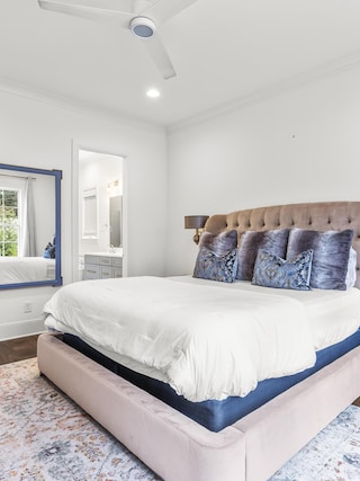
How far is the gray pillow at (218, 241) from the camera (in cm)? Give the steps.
Edge pixels: (199, 245), (237, 241)
True span ≈ 40.0 cm
Apparent span = sqrt((237 - 199)^2 + (245 - 241)^2) = 38 px
Focal length ≈ 340 px
Distance from the camera = focal length * true span / apparent span = 340 * 40.0 / 38 = 357.9 cm
